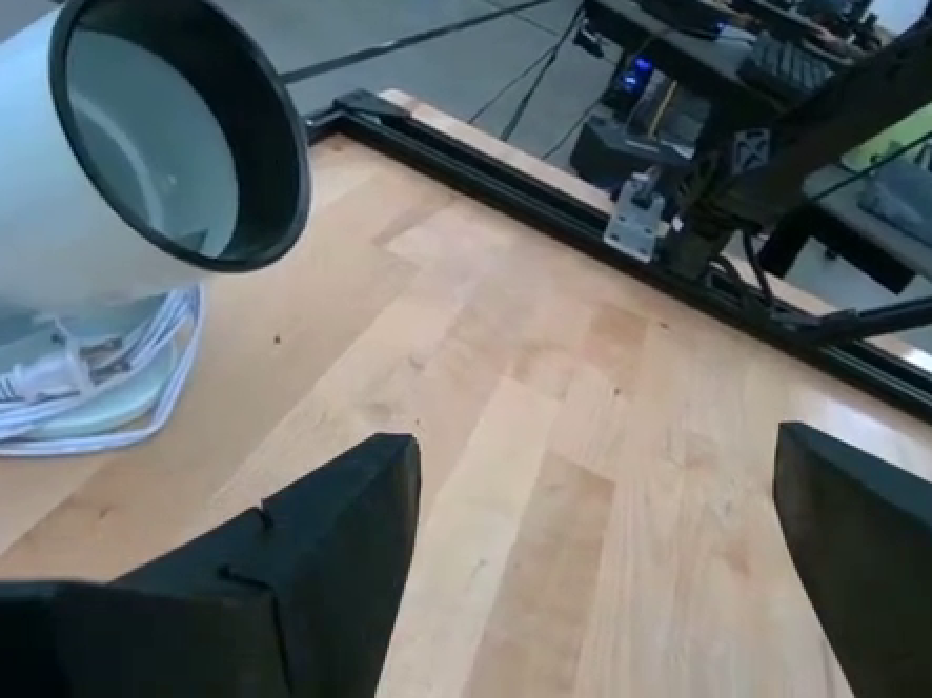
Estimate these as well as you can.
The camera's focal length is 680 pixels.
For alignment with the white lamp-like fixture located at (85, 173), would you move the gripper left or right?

left

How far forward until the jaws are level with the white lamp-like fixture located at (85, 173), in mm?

111

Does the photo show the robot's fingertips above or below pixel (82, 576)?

above

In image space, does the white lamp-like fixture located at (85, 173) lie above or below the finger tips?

above

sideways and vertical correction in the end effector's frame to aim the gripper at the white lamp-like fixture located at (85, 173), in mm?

left 146, up 29

